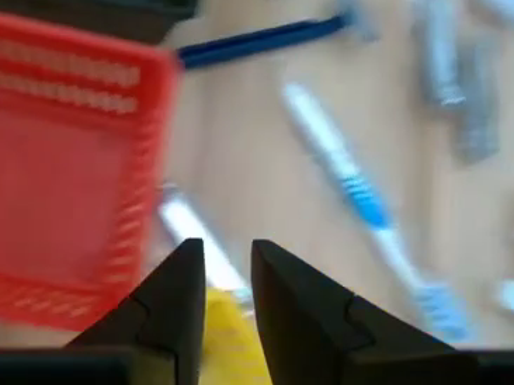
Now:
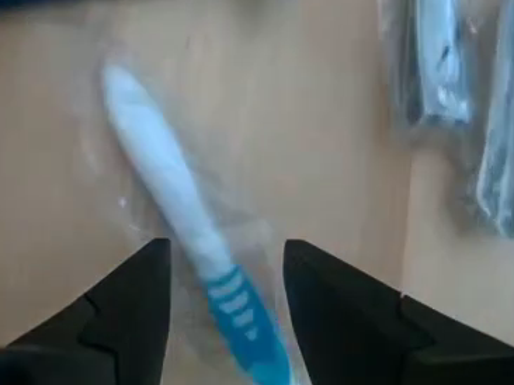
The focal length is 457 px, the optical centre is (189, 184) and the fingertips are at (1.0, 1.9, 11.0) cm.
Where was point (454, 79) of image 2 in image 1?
[451, 82]
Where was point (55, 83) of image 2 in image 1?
[261, 92]
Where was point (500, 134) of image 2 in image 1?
[476, 108]
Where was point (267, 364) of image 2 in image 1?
[377, 213]
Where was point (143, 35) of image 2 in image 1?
[297, 67]
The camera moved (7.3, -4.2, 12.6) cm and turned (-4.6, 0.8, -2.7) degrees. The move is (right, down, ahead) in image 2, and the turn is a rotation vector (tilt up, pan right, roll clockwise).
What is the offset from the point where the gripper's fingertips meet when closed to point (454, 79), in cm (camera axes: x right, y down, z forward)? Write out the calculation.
Same point in image 1: (451, 82)
Lens distortion: small
Without the rotation = (451, 82) rotated by (4.6, -0.8, 2.7) degrees = (453, 56)
Disparity in y = 56 - 79 = -23 px
Pixels from centre = 56 - 184 = -128 px
Depth = (focal length × move down - pixels from centre × move ahead) / disparity = (457 × (-4.2) - (-128) × 12.6) / (-23) = (-1919.4 - (-1612.8)) / (-23) = -306.6 / (-23) = 13.3 cm
Right of the camera = (x - centre x) × depth / focal length = (454 - 189) × 13.3 / 457 = 7.7 cm
Down from the camera = (y - centre y) × depth / focal length = (79 - 184) × 13.3 / 457 = -3.1 cm
From the fingertips = (right, down, depth) - fingertips = (7.7, -3.1, 13.3) - (1.0, 1.9, 11.0) = (6.7, -5.0, 2.3) cm
Would closing now pinch that exact spot? no
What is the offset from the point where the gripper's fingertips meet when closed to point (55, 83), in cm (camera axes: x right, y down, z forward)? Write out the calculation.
Same point in image 1: (261, 92)
Lens distortion: small
Without the rotation = (261, 92) rotated by (4.6, -0.8, 2.7) degrees = (261, 57)
Disparity in x = 261 - 55 = 206 px
Pixels from centre = 261 - 189 = 72 px
Depth = (focal length × move right - pixels from centre × move ahead) / disparity = (457 × 7.3 - 72 × 12.6) / 206 = (3336.1 - 907.2) / 206 = 2428.9 / 206 = 11.8 cm
Right of the camera = (x - centre x) × depth / focal length = (55 - 189) × 11.8 / 457 = -3.5 cm
Down from the camera = (y - centre y) × depth / focal length = (83 - 184) × 11.8 / 457 = -2.6 cm
From the fingertips = (right, down, depth) - fingertips = (-3.5, -2.6, 11.8) - (1.0, 1.9, 11.0) = (-4.5, -4.5, 0.8) cm
Would closing now pinch that exact spot? no
